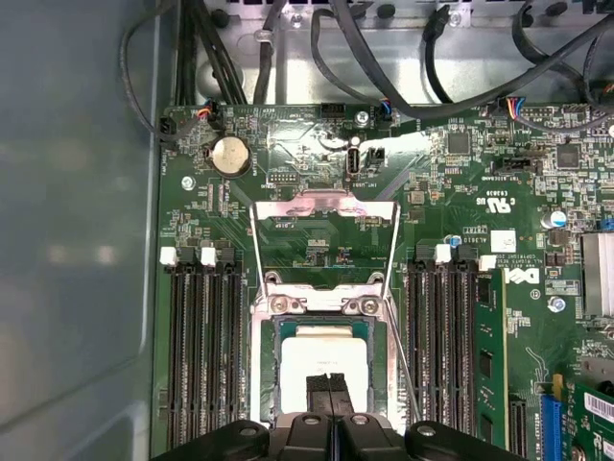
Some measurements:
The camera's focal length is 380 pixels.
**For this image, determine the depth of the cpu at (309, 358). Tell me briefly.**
Around 19.0cm.

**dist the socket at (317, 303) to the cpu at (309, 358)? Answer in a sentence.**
It's about 2.7cm.

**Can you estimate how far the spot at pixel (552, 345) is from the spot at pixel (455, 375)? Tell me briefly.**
Looks like 5.3cm.

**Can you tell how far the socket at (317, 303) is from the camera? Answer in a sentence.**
Its depth is about 19.4cm.

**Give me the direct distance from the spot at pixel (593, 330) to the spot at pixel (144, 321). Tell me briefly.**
Best guess: 23.1cm.

